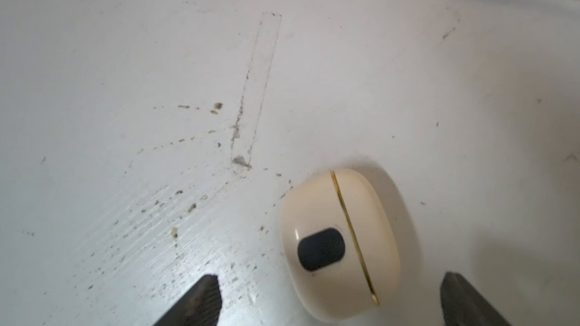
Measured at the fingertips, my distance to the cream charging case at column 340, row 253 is 2 centimetres.
